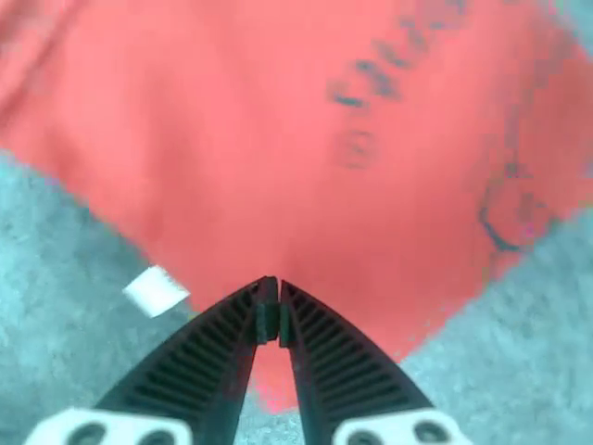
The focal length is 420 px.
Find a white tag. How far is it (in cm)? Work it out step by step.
Pixel: (156, 289)
Endpoints: (138, 275), (172, 307)
Size in pixels = √((172 − 138)² + (307 − 275)²) = 47 px
Actual size ≈ 1.8 cm
Depth = focal length × actual size / size in pixels = 420 × 1.8 / 47 = 16.1 cm
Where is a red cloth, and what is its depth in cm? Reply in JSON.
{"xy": [231, 139], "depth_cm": 14.5}
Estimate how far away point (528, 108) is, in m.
0.141
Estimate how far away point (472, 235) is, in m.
0.156
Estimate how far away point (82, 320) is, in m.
0.170
